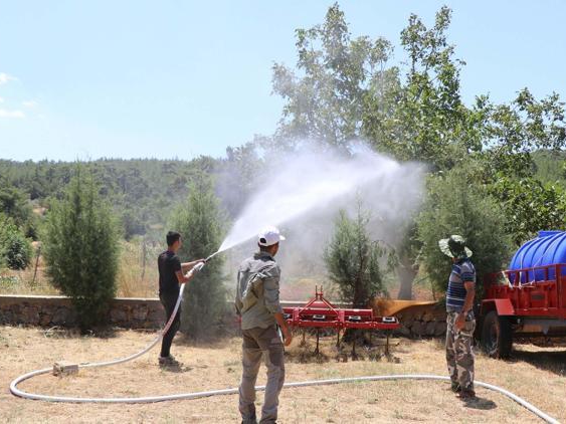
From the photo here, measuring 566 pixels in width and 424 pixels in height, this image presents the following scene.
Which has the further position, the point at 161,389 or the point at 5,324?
the point at 5,324

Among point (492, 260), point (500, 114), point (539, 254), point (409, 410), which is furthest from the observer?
point (500, 114)

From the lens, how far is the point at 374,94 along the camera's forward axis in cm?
1994

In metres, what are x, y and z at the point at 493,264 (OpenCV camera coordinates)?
(3.91, 0.98, 11.91)

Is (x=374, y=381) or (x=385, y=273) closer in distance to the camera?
(x=374, y=381)

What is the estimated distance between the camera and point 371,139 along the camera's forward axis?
58.6 feet

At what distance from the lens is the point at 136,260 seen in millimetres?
19213

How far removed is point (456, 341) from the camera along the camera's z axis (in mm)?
7499

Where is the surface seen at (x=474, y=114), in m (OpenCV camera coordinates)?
(4.81, -2.47, 16.13)

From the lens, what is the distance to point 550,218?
1444 centimetres

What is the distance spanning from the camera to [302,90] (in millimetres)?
21756

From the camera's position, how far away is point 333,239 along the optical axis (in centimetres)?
1262

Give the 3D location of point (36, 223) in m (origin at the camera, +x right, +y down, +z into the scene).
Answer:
(-5.34, 0.25, 14.10)

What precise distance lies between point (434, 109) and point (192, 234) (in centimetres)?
749

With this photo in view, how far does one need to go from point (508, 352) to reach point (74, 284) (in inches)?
325

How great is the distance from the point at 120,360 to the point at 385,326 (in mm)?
4135

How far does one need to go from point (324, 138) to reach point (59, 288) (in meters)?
10.6

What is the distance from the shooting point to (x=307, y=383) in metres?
8.02

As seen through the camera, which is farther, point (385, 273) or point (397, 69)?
point (397, 69)

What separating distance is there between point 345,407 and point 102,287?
7454mm

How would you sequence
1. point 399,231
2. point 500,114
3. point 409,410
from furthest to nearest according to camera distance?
point 500,114
point 399,231
point 409,410

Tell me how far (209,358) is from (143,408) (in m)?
3.63

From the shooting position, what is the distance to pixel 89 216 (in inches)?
523
